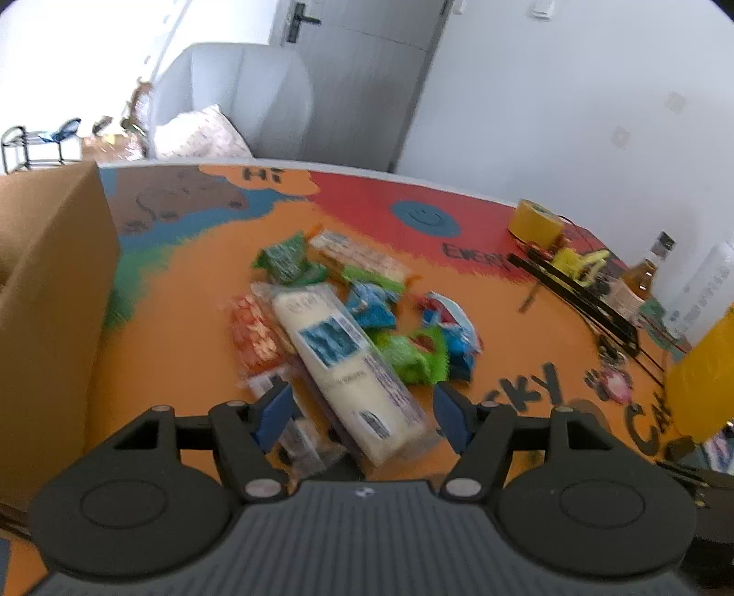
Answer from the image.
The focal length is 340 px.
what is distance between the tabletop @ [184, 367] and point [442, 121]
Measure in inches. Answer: Looks like 66.0 inches.
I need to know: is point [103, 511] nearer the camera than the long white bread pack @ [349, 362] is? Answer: yes
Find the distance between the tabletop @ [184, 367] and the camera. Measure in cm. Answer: 19.4 centimeters.
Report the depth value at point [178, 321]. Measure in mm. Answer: It's about 217 millimeters away.
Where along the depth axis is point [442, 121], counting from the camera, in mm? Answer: 1475 millimeters.
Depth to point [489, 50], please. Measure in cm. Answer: Looks like 107.1 centimeters.
